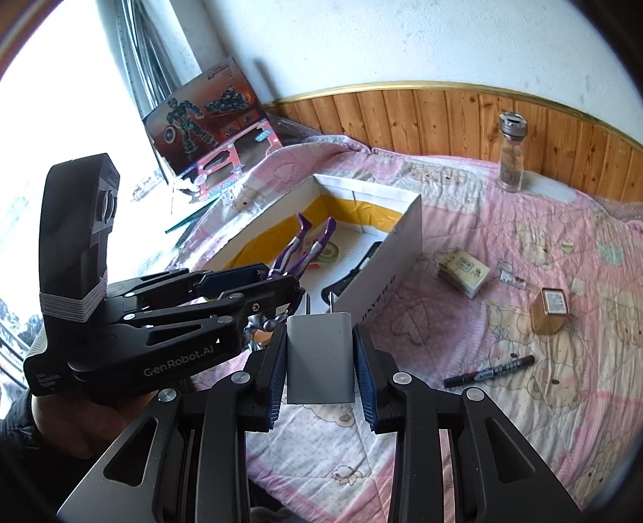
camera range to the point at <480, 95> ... 397mm.
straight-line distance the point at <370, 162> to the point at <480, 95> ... 392mm.
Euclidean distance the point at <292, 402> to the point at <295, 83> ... 943mm.
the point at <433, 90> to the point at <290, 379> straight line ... 698mm.
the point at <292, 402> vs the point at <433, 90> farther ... The point at <433, 90>.
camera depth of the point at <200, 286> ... 160mm.
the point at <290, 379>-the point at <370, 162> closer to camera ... The point at <290, 379>.
